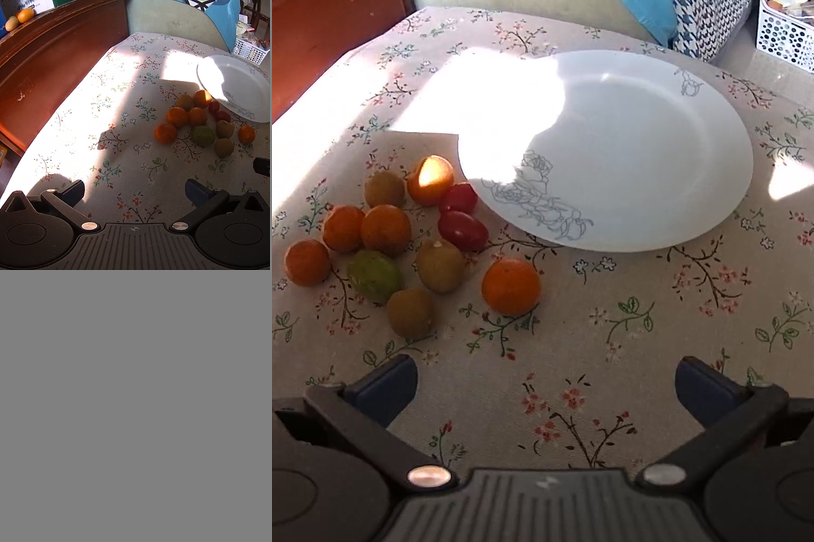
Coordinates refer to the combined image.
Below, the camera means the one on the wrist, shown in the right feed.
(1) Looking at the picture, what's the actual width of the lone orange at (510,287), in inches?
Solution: 1.2 inches
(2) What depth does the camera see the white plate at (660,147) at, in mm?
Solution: 264 millimetres
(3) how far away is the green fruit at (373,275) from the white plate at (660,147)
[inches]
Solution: 8.0 inches
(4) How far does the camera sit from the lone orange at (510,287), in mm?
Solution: 196 millimetres
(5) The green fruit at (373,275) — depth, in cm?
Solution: 20.6 centimetres
